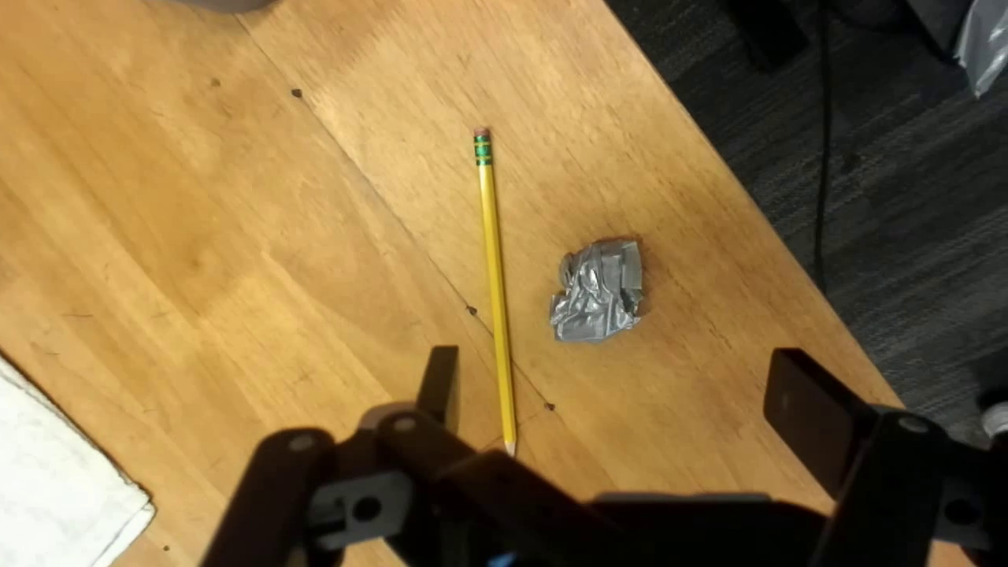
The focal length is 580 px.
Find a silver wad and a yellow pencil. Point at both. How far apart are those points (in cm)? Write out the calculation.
Silver wad: at (593, 312), depth ≈ 27.8 cm
Yellow pencil: at (481, 136), depth ≈ 28.0 cm
Difference across the image ≈ 10.1 cm
Depth difference = 28.0 - 27.8 = 0.2 cm
Distance = √(difference across the image² + depth difference²) = √(10.1² + 0.2²) = 10.1 cm
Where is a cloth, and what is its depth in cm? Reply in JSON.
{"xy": [75, 509], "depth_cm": 42.3}
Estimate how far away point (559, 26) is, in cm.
26.3
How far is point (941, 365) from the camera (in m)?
1.131
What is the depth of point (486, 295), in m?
0.310
